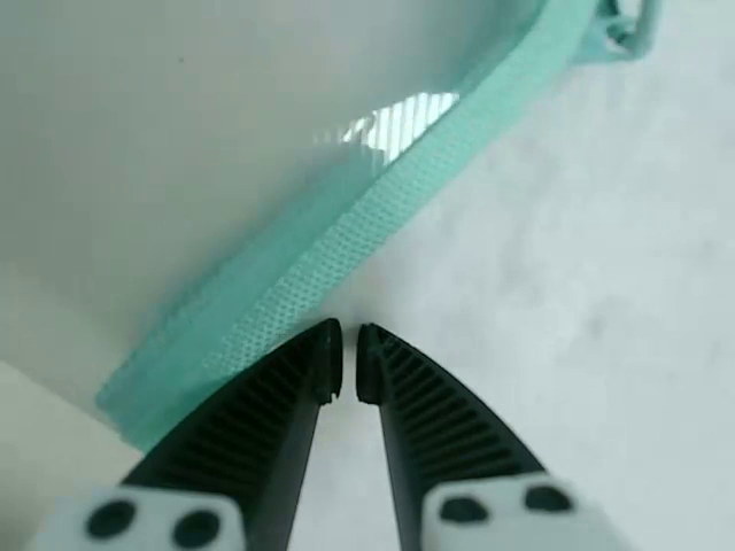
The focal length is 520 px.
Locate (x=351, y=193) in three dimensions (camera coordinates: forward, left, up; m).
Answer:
(0.125, 0.007, 0.020)

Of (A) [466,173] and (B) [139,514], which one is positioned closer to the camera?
(B) [139,514]

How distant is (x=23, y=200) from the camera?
11.7 cm

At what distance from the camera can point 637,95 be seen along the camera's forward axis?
0.402 feet

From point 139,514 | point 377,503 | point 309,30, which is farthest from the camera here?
point 377,503

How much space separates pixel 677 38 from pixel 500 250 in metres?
0.062

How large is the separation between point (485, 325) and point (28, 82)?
12.2cm

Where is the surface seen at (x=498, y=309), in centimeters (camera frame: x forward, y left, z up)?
(14.1, -3.2, -0.9)

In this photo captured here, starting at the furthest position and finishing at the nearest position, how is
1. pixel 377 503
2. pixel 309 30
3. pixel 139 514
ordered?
pixel 377 503 > pixel 309 30 > pixel 139 514

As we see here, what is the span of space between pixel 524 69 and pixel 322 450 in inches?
4.50

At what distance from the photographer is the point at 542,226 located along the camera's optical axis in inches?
5.22

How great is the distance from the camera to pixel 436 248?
13.4cm

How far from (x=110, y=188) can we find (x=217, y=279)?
0.103 feet

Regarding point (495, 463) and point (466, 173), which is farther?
point (466, 173)

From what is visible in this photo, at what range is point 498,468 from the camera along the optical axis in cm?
8.7

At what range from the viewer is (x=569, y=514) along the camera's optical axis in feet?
0.249

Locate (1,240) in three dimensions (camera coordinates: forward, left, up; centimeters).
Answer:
(11.9, 8.7, 0.8)

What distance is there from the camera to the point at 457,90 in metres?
0.120

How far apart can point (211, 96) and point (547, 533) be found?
105mm

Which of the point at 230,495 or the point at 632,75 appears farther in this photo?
the point at 632,75

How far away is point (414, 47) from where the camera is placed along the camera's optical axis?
11.5 cm

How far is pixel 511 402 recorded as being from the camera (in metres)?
0.152

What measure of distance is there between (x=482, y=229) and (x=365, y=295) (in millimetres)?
35
